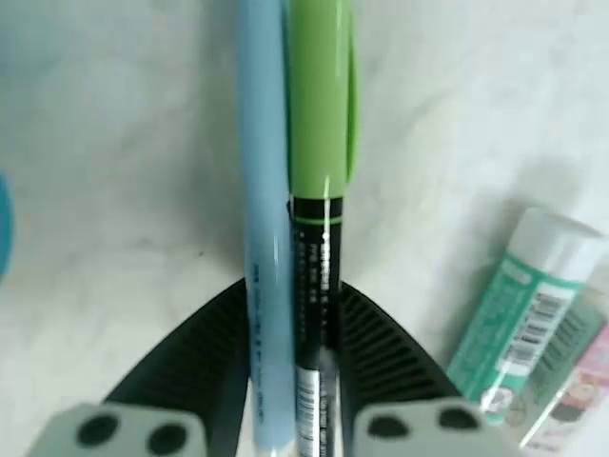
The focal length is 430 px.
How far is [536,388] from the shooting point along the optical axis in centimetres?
15.6

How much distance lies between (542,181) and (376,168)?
0.179 feet

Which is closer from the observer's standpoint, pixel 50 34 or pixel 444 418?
pixel 444 418

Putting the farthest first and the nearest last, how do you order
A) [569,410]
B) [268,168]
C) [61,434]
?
1. [569,410]
2. [268,168]
3. [61,434]

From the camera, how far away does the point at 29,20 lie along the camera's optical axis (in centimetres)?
11.0

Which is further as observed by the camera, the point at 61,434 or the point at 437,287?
the point at 437,287

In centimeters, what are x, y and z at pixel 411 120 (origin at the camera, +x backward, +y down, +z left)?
(-12.9, -3.3, -2.9)

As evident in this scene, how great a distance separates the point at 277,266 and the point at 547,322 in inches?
3.67

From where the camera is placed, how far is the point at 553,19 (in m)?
0.12

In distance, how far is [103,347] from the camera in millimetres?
147

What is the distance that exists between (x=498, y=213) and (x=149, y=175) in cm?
11.2

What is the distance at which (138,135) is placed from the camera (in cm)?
12.5

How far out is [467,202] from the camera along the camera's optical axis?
140 mm

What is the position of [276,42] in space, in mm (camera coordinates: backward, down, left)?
(-103, -45, 9)

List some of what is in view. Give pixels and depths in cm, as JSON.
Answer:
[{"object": "blue pen", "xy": [267, 182], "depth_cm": 11.1}, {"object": "glue stick", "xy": [519, 305], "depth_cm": 13.9}, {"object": "green marker", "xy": [321, 106], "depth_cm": 10.4}]

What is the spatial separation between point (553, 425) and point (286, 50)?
169 mm

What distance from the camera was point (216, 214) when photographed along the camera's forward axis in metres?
0.14

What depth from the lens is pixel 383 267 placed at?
14.5 centimetres
